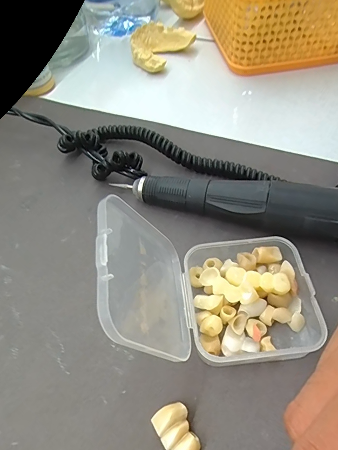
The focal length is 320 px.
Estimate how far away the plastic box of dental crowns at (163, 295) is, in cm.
13.3
